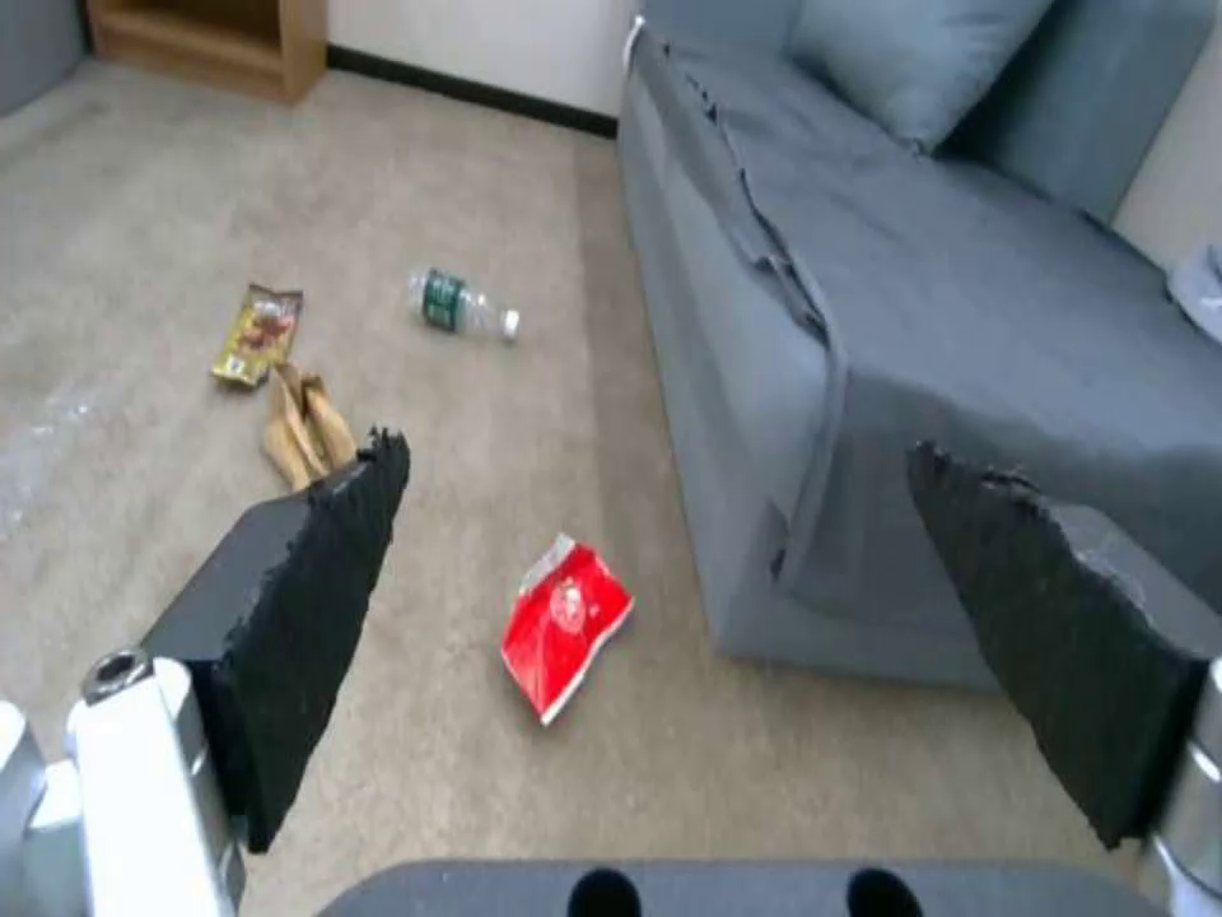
How long is the red snack packet physically in inches? Format: JSON
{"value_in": 5.5}
How much is the width of the red snack packet in inches? Format: JSON
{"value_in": 3.7}
distance from camera to the red snack packet in inches? Format: JSON
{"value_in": 24.6}
Please estimate how far the red snack packet located at (x=570, y=606) lies from the bottle located at (x=443, y=297). Give it in inches. Format: JSON
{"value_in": 19.2}
